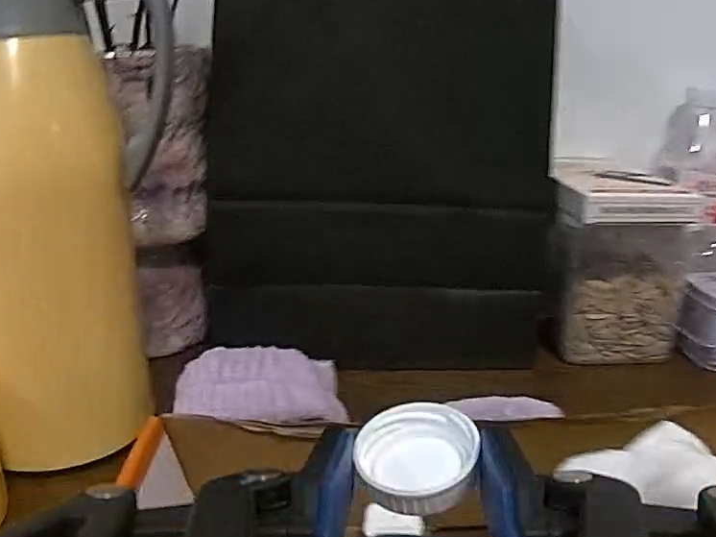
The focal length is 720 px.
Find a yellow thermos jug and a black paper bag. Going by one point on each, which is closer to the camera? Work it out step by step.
Yellow thermos jug: at (28, 208), depth ≈ 34.2 cm
Black paper bag: at (383, 151), depth ≈ 51.3 cm
Depths: 34.2 < 51.3
Closer: yellow thermos jug
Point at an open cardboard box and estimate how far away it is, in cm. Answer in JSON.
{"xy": [260, 442], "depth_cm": 32.6}
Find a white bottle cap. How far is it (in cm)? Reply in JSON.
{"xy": [417, 455], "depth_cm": 14.2}
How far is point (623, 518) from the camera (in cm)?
8.8
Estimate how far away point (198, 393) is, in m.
0.40
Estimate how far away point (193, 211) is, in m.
0.52
